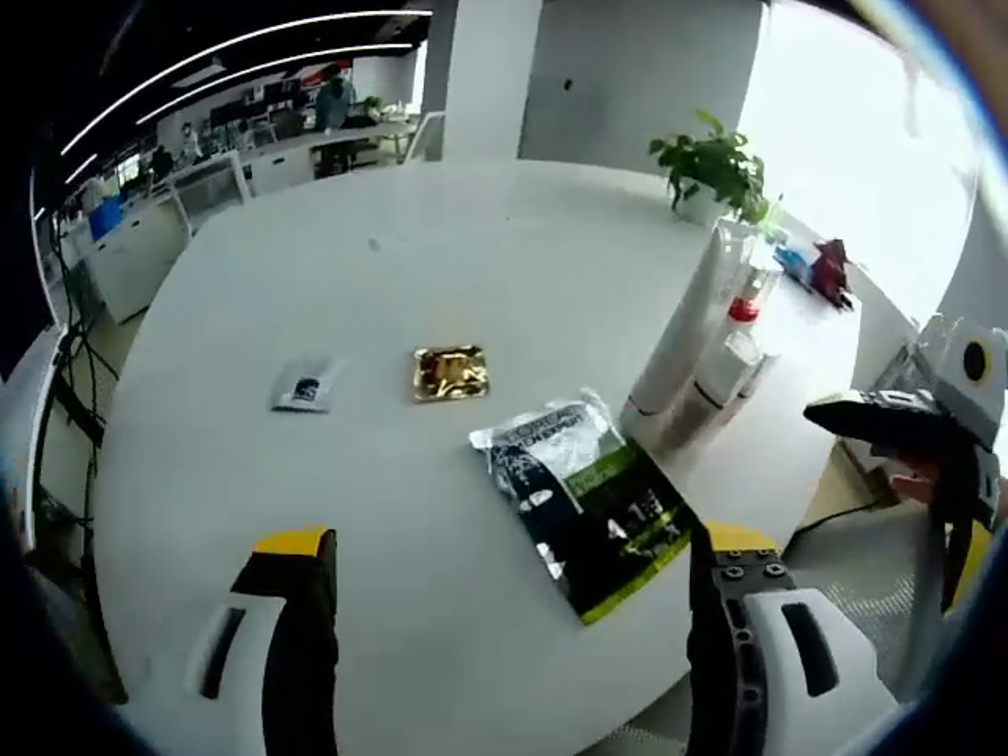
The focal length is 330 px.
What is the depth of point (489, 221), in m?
0.534
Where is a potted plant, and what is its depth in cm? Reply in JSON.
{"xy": [715, 180], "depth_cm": 66.1}
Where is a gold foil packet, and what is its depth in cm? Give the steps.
Position in the image: (449, 374)
Endpoints: (413, 376), (485, 370)
Apparent size = √((485 - 413)² + (376 - 370)²) = 72 px
Physical size ≈ 6.3 cm
Depth = focal length × physical size / apparent size = 330 × 6.3 / 72 = 28.9 cm
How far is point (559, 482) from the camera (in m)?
0.226
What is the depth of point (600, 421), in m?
0.267
